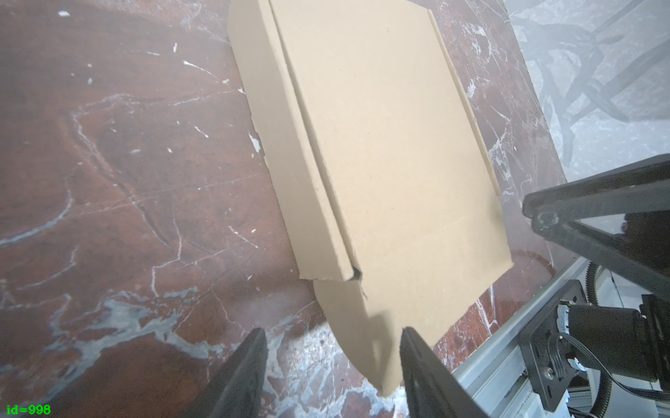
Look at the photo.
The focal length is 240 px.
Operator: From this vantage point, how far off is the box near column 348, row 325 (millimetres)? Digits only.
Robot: 110
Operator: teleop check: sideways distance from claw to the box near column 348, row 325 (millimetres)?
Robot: 7 right
